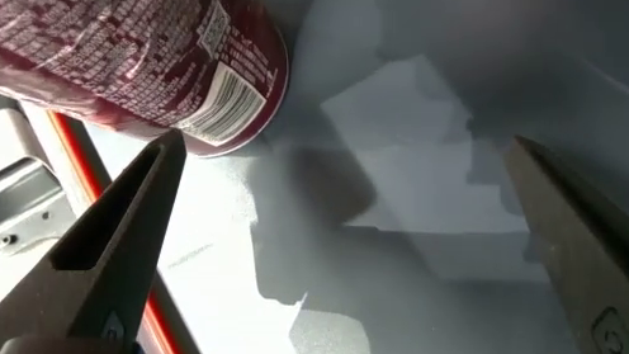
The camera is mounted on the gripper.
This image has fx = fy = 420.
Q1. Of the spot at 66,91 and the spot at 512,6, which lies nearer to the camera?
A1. spot at 66,91

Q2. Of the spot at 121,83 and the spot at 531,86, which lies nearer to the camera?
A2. spot at 121,83

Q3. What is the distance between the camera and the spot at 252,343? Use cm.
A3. 16.4

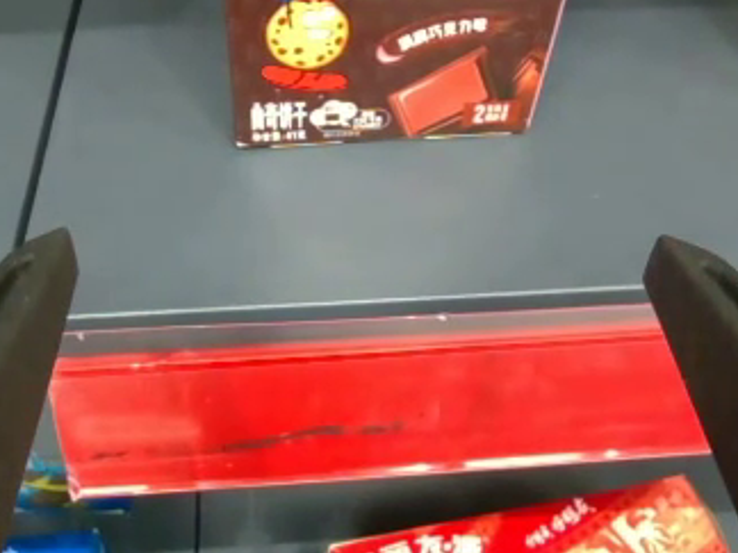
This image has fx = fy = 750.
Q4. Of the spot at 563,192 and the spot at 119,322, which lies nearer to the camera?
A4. spot at 119,322

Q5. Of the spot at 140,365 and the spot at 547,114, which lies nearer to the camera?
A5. spot at 140,365

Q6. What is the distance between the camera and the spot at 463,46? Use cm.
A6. 20.2

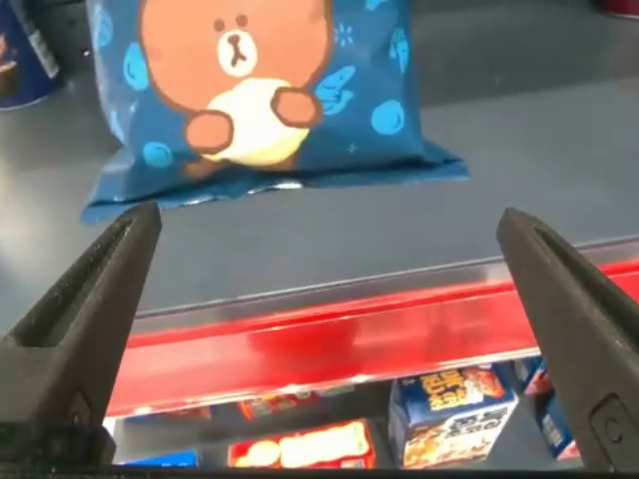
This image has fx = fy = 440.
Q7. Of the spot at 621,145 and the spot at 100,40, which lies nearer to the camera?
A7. spot at 100,40

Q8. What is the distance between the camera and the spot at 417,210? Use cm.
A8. 22.9

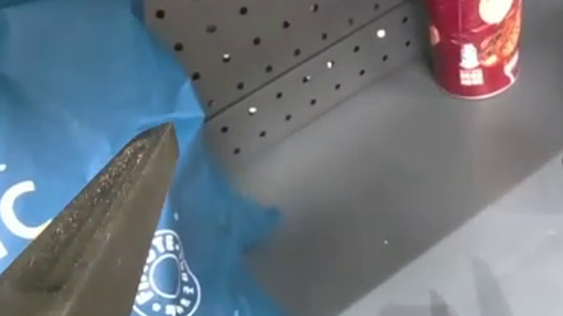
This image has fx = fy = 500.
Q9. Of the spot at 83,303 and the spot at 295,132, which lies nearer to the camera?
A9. spot at 83,303

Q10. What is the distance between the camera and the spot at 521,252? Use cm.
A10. 28.7

